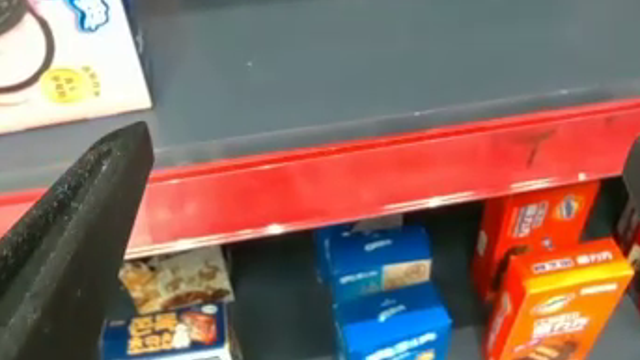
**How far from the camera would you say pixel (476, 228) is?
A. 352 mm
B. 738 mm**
B

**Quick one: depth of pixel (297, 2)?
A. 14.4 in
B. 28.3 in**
A

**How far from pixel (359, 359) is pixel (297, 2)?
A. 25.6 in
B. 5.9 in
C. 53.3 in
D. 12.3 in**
D

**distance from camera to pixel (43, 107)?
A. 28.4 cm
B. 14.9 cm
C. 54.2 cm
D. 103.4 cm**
A

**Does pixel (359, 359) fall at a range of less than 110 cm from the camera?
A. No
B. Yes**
B

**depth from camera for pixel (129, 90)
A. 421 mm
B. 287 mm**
B

